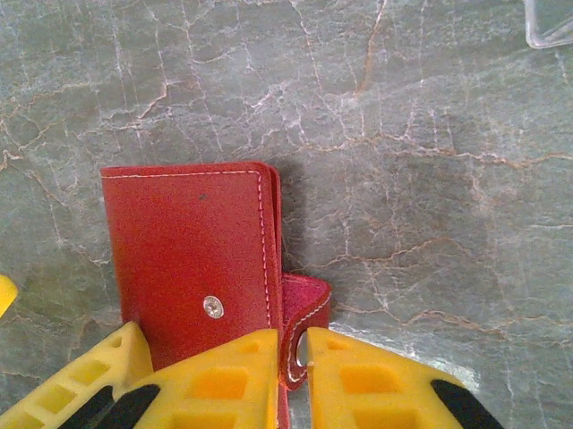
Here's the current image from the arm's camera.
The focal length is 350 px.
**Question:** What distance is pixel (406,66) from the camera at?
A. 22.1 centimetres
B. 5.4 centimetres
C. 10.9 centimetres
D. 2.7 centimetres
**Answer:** C.

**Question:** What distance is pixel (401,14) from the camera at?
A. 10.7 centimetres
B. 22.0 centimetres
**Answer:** A.

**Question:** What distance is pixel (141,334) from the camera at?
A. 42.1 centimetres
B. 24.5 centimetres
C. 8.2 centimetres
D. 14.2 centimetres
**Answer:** D.

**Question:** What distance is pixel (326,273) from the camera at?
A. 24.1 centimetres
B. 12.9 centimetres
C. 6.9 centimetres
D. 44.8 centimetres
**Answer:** B.

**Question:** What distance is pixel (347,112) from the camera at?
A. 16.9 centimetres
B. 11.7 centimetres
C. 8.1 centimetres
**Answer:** B.

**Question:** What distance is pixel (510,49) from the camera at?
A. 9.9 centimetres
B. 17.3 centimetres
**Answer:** A.

